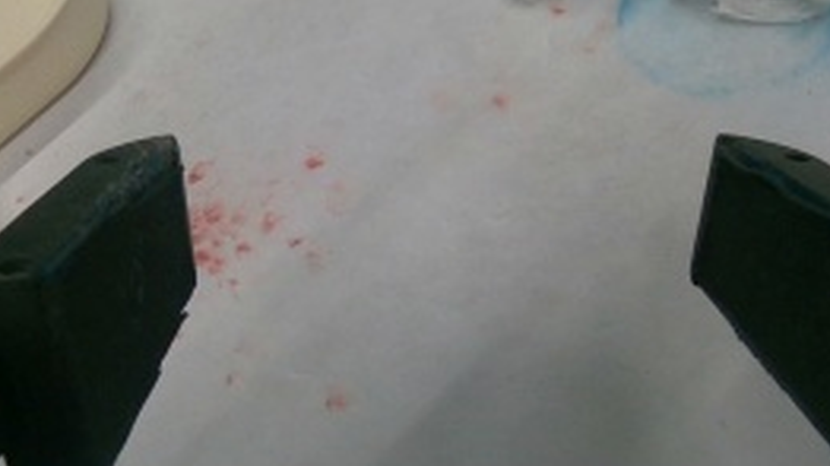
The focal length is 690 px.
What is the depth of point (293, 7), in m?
0.195
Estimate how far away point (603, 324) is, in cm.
12.6
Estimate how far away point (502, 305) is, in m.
0.133
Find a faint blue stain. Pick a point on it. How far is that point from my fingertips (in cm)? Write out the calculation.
Where the fingertips would meet: at (439, 192), depth ≈ 10.8 cm
Faint blue stain: at (708, 55), depth ≈ 14.7 cm
Forward = object depth − fingertip depth = 14.7 − 10.8 = 3.9 cm
Right of the fingertips ≈ 5.9 cm
Down from the fingertips ≈ -3.1 cm
Straight-line distance = √(forward² + right² + down²) = √(3.9² + 5.9² + (-3.1)²) = 7.7 cm
